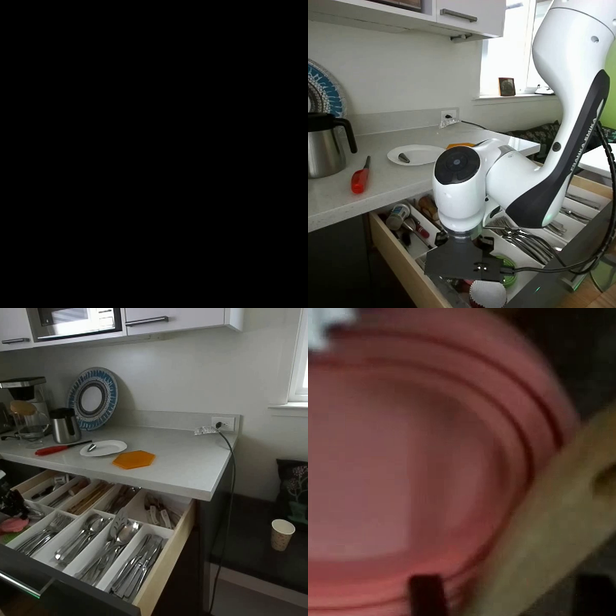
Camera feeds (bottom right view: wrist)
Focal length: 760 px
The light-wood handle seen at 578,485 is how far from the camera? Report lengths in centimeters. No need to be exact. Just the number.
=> 14
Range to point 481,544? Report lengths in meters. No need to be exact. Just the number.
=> 0.16
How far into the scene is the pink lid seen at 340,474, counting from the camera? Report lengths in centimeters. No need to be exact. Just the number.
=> 15
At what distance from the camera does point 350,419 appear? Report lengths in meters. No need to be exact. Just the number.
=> 0.14
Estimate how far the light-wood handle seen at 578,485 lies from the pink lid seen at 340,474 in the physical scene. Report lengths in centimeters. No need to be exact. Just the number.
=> 5
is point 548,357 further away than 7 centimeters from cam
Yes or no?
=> yes
